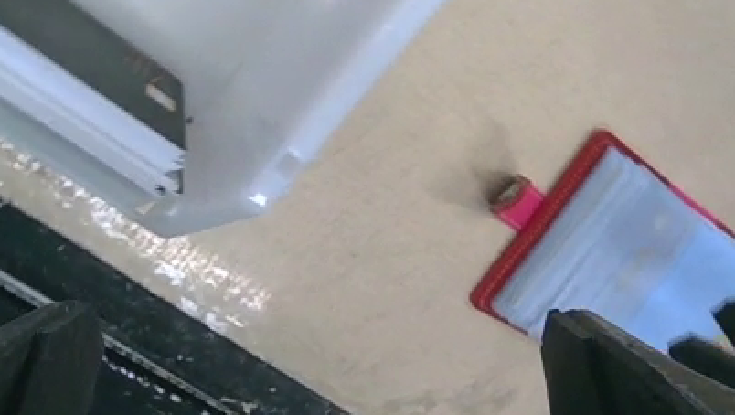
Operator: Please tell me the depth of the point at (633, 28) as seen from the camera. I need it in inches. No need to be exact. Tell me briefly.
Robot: In camera coordinates, the point at (633, 28) has a depth of 14 in.
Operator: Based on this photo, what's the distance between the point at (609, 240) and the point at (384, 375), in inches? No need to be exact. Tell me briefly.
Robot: distance from the point at (609, 240) to the point at (384, 375) is roughly 5 in
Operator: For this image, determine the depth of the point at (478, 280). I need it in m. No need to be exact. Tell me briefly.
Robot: Looking through the camera, the point at (478, 280) is about 0.38 m away.
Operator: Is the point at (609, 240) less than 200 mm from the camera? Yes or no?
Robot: No
